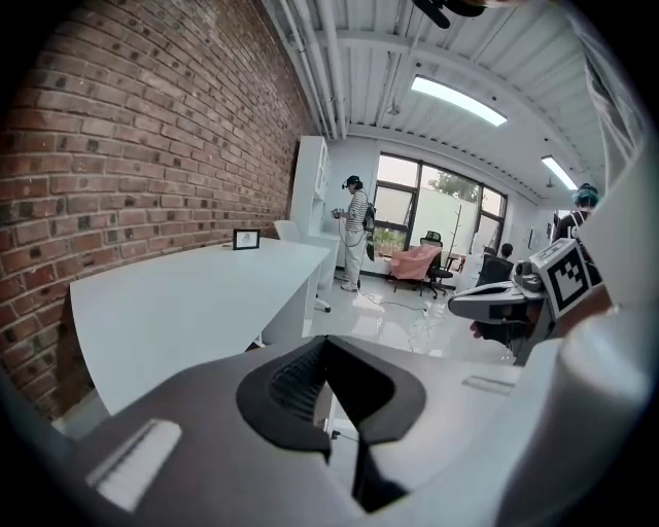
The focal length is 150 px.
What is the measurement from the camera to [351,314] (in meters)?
1.67

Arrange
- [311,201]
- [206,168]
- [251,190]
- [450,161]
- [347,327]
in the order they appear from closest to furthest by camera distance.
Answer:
[206,168] < [251,190] < [347,327] < [311,201] < [450,161]

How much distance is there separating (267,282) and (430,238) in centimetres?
329.0

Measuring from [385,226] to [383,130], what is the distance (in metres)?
1.90

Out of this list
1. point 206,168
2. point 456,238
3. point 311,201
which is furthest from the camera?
point 456,238

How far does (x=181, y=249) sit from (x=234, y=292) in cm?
50.8

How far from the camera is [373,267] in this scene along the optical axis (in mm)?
2991

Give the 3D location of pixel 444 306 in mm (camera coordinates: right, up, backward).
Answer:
(1912, -696, -2092)

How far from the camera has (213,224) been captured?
2.468 ft

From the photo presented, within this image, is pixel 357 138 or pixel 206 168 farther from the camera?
pixel 357 138

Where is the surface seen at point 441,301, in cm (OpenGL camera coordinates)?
(200.2, -65.9, -228.1)

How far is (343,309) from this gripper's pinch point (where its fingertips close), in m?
1.71

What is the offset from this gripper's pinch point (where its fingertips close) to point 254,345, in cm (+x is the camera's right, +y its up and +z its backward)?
(-20.1, -17.5, -27.0)

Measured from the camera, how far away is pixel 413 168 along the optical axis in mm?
2676

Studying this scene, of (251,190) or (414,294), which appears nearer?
(251,190)

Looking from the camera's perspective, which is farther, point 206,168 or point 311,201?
point 311,201

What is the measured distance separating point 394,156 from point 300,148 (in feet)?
7.39

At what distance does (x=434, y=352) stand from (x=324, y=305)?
3.920ft

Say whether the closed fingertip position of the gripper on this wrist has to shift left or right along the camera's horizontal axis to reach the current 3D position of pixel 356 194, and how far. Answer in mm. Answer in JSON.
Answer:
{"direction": "right", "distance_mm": 422}

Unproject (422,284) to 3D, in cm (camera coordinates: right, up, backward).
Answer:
(190.1, -42.3, -272.7)

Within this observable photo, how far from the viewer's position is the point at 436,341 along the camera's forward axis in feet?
4.36

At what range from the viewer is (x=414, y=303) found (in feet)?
6.90

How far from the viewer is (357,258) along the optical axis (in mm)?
2136

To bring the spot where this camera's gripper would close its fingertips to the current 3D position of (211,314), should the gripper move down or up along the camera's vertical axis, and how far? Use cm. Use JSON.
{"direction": "down", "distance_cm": 5.0}

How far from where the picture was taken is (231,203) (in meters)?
0.85

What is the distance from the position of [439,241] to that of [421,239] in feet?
1.28

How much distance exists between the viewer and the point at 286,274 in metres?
0.54
